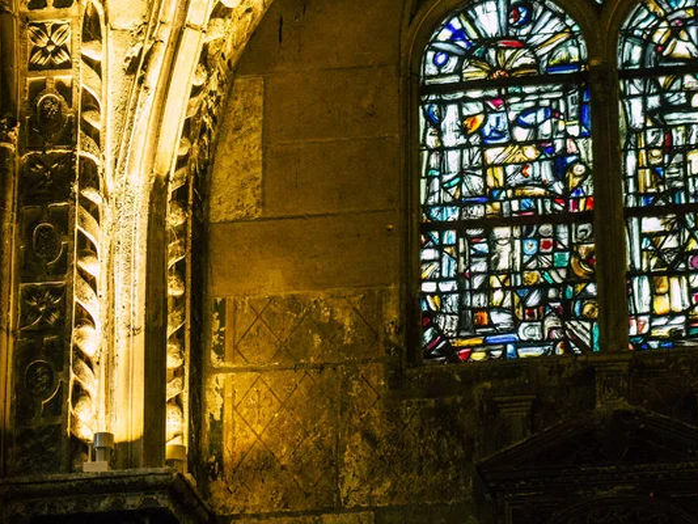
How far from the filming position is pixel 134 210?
15457mm

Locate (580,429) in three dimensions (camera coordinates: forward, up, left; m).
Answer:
(15.31, -0.95, -1.32)

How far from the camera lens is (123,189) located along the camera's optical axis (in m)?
15.5

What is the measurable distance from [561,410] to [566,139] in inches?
73.0

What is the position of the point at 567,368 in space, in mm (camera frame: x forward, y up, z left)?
(15848, -629, -1289)

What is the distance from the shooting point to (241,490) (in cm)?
1592

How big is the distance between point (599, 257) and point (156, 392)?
9.51 ft

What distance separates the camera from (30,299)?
596 inches

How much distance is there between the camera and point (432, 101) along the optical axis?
16.9m

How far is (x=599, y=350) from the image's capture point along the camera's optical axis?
15950 millimetres

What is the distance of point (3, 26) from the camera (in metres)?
15.4

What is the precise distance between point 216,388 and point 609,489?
259 cm

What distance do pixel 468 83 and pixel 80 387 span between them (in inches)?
137

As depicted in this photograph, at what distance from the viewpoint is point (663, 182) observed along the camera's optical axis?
647 inches

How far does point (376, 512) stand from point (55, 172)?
2.72 metres

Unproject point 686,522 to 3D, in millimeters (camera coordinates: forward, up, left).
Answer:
(14779, -1428, -1856)

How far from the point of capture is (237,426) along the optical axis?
1608cm

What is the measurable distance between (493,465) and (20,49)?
3.63 metres
